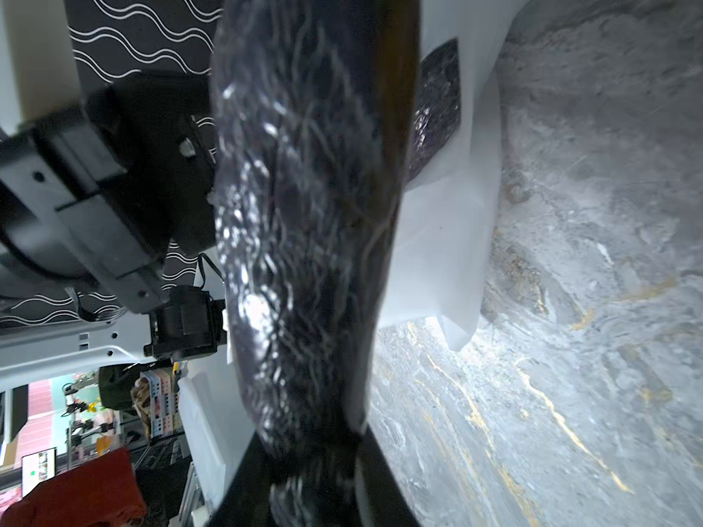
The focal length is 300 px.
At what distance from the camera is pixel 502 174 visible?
20.0cm

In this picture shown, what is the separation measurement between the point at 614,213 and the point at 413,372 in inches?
6.33

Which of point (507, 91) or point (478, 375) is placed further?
point (478, 375)

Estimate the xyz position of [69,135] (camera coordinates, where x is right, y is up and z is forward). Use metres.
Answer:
(-0.084, 0.036, 0.077)

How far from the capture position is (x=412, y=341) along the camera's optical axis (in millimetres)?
252

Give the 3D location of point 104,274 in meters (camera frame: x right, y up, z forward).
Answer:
(-0.087, -0.004, 0.094)

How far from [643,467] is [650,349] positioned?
0.05 m

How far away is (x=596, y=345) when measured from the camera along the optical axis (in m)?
0.17

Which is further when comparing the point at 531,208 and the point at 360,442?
the point at 531,208

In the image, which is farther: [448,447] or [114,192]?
[448,447]

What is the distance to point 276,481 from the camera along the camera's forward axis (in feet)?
0.22

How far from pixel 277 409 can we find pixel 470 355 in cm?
18.7

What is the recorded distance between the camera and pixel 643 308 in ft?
0.53

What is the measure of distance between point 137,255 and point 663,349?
0.753 feet

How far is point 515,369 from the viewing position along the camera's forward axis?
20.0 cm

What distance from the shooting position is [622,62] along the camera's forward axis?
0.16m

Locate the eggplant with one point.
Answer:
[309, 228]

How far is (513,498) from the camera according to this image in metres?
0.20
